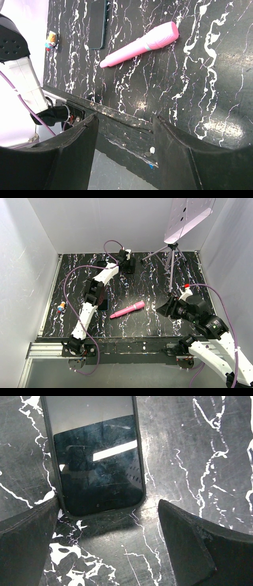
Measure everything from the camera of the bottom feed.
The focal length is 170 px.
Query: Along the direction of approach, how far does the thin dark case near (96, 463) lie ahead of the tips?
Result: ~2.8 centimetres
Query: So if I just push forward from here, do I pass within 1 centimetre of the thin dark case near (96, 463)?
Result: no
